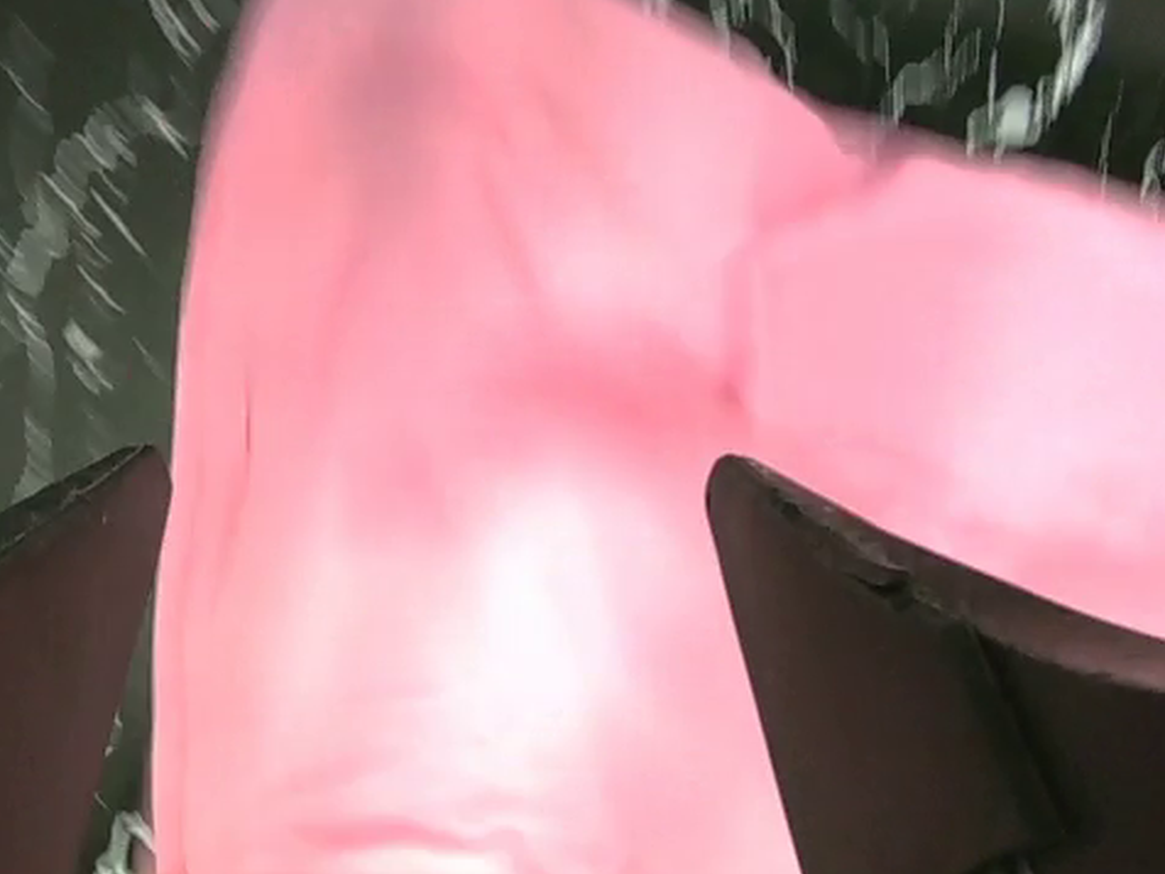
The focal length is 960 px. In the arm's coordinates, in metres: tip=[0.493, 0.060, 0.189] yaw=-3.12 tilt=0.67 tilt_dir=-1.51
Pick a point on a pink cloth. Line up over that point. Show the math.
Pink cloth: at (534, 255)
Spot straight below the gripper: (458, 303)
Error right in the image ≈ 0.024 m
Error up in the image ≈ 0.016 m
Image right, in the arm's axes = (cos(yaw), sin(yaw)) = (cos(-3.12), sin(-3.12)) = (-1.000, -0.022)
Image up, in the arm's axes = (-sin(yaw), cos(yaw)) = (0.022, -1.000)
Move = error right × image right + error up × image up = 0.024 × (-1.000, -0.022) + 0.016 × (0.022, -1.000) = (-0.024, -0.017) m
Goal = tip + move = (0.493, 0.060) + (-0.024, -0.017) = (0.469, 0.043) m
Length of the move = √((-0.024)² + (-0.017)²) = 0.029 m
Lined up to begin with (within 0.02 m)? 0.029 ≥ 0.02, so no
